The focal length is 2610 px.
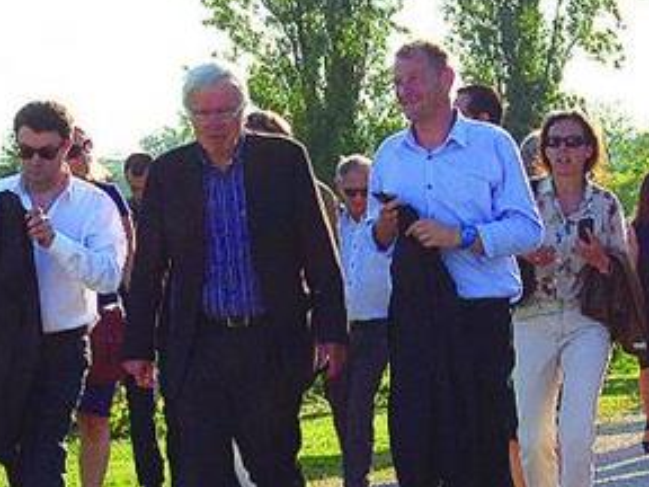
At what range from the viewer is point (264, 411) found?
31.6 feet

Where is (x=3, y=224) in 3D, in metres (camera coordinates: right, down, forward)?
(-1.23, -0.07, 10.10)

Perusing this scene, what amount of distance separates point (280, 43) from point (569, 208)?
2160 cm

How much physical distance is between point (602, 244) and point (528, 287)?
1.40 ft

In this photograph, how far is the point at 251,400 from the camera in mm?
9589

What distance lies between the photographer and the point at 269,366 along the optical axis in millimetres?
9596

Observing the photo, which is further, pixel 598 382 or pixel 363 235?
pixel 363 235

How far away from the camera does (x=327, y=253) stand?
9.65 meters

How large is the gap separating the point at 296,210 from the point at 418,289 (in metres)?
0.55

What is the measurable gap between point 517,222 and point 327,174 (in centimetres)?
2235

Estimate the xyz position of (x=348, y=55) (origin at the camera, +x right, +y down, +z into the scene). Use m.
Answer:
(0.29, -2.31, 32.12)

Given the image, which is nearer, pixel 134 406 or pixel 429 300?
pixel 429 300

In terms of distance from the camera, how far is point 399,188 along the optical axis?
957 centimetres

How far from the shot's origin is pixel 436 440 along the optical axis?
952cm

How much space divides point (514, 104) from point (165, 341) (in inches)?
1013

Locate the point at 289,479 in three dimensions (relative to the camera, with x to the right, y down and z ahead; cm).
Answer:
(-13, 88, 978)

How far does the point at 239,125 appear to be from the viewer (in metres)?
9.60

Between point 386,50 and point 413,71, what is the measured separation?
23259 millimetres

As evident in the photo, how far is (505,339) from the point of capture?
961 centimetres

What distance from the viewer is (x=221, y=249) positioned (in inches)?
374
